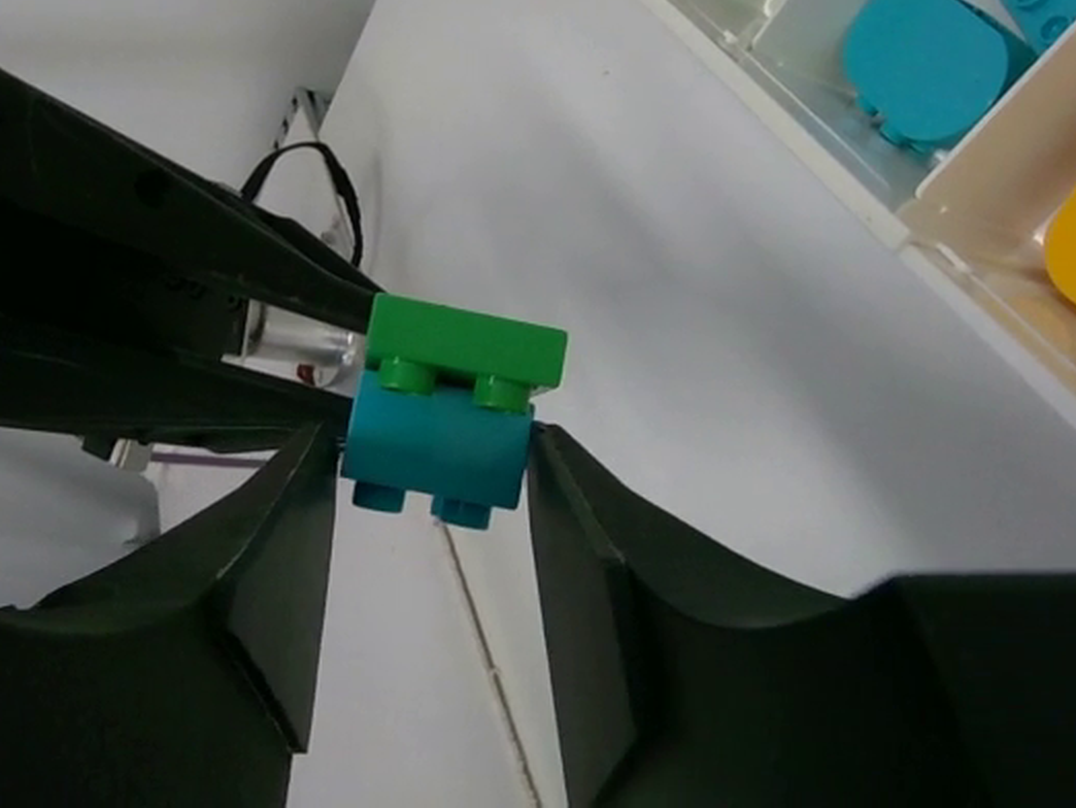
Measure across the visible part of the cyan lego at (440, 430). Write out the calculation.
Actual size ≈ 1.9 cm
Opposite edges: (428, 494), (448, 389)
Size in pixels = √((448 − 428)² + (494 − 389)²) = 107 px
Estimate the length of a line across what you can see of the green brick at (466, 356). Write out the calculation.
Actual size ≈ 3.4 cm
Opposite edges: (368, 336), (561, 376)
Size in pixels = √((561 − 368)² + (376 − 336)²) = 197 px
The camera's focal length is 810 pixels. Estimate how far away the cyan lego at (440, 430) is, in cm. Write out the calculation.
Depth = focal length × actual size ÷ size in pixels = 810 × 1.9 ÷ 107 = 14.4 cm
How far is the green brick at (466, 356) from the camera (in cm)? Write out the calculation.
Depth = focal length × actual size ÷ size in pixels = 810 × 3.4 ÷ 197 = 14.0 cm
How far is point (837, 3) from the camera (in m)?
0.278
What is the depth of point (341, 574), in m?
0.635
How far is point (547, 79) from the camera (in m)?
0.504
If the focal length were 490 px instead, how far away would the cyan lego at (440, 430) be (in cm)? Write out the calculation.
Depth = focal length × actual size ÷ size in pixels = 490 × 1.9 ÷ 107 = 8.7 cm
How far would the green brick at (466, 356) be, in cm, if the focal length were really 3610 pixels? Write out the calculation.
Depth = focal length × actual size ÷ size in pixels = 3610 × 3.4 ÷ 197 = 62.3 cm
